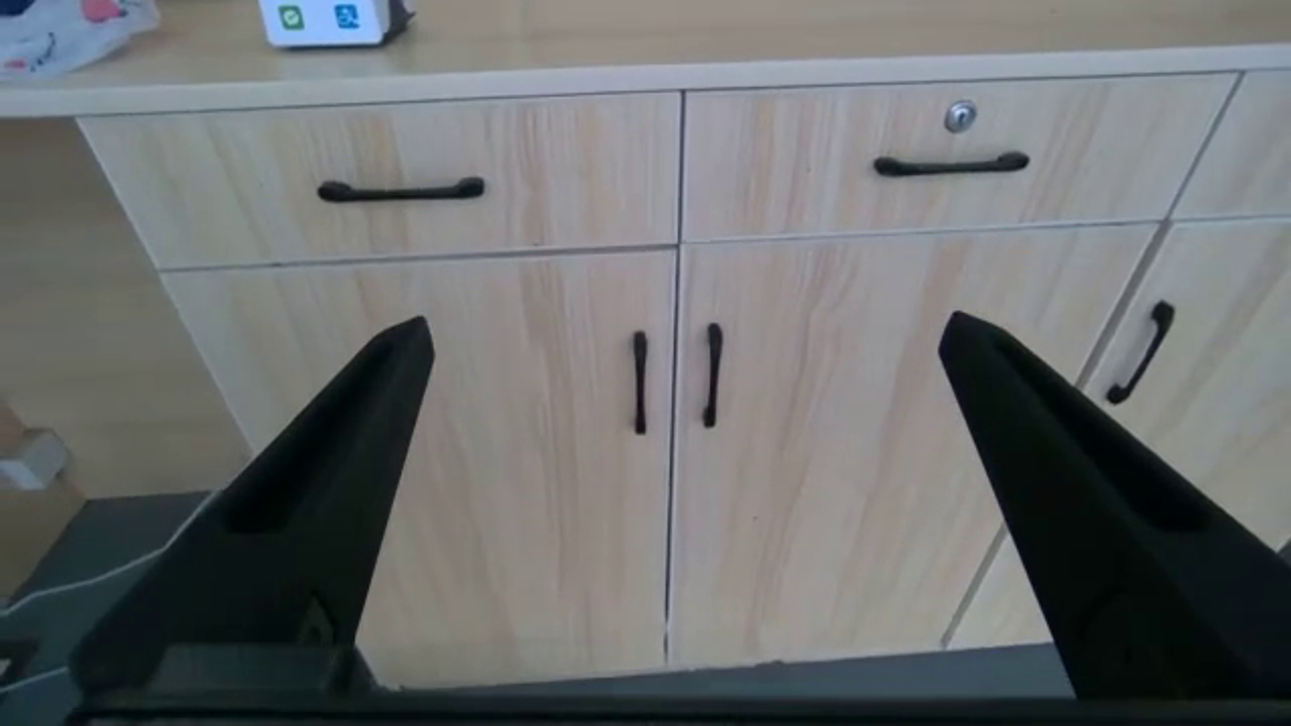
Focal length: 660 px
Can u tell how long the drawer at pixel (787, 148) is 44.8 centimetres.
Depth of the drawer at pixel (787, 148) from the viewer? 53.5 centimetres.
